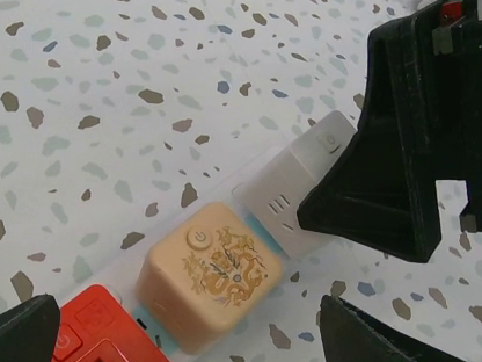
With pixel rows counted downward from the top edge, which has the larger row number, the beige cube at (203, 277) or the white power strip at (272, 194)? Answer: the beige cube
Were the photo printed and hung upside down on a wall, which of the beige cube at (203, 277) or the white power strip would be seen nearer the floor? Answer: the white power strip
